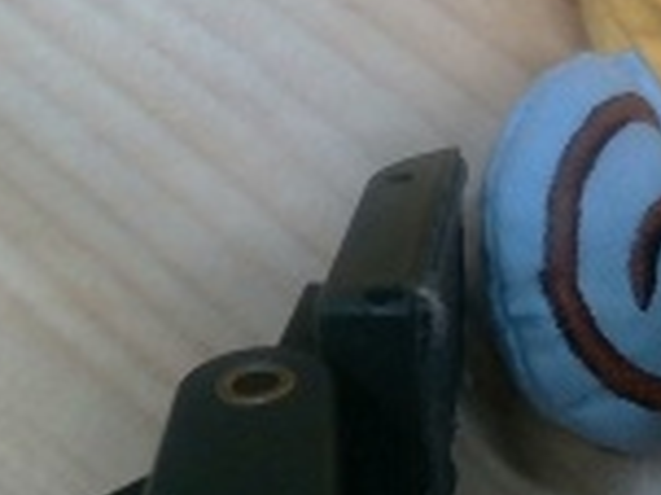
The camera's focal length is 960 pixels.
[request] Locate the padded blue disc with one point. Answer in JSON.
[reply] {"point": [610, 295]}
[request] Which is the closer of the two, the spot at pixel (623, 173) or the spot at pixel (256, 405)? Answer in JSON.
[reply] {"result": "spot at pixel (256, 405)"}
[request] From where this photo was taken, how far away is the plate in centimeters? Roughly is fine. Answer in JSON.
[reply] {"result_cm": null}
